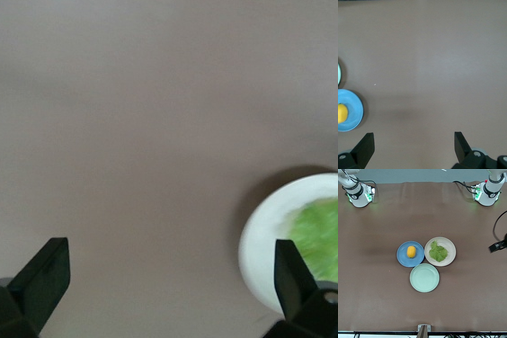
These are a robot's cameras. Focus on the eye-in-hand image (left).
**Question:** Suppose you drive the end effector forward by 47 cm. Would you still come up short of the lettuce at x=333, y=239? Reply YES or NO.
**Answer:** NO.

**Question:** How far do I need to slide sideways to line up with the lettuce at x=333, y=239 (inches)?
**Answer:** Right: 8.0 in.

